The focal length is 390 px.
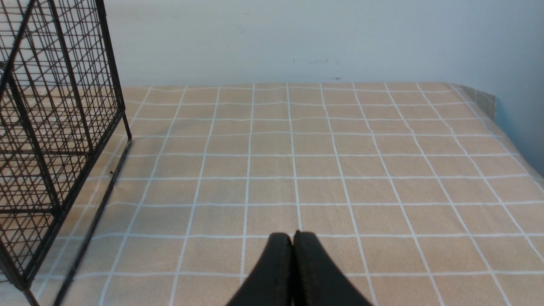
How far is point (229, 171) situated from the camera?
428mm

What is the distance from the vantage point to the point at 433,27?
569 millimetres

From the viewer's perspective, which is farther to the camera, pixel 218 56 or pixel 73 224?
pixel 218 56

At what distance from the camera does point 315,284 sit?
83mm

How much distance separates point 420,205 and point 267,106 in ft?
0.834

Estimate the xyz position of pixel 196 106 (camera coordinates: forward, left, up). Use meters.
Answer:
(0.547, 0.104, 0.064)

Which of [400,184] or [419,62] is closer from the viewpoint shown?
[400,184]

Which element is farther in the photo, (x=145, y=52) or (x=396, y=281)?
(x=145, y=52)

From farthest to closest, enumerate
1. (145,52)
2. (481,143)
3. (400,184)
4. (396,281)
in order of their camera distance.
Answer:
(145,52), (481,143), (400,184), (396,281)

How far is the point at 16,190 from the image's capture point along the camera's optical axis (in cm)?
37.6

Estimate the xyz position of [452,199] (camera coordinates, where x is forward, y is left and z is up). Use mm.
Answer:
(393, -180, -46)

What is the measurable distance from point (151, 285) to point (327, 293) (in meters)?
0.261

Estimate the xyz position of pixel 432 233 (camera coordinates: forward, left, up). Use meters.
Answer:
(0.354, -0.145, -0.073)

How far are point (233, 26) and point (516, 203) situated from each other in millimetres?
411

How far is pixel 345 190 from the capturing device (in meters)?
0.403

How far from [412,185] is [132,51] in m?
0.421

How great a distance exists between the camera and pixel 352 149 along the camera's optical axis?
0.463m

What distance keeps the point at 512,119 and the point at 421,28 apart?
0.230 meters

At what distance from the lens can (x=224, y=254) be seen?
1.087 feet

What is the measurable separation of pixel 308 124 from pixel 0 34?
40.3 cm

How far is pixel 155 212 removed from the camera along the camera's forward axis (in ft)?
1.227

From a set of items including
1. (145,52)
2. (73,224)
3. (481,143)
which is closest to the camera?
(73,224)

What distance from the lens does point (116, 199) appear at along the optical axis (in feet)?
1.272
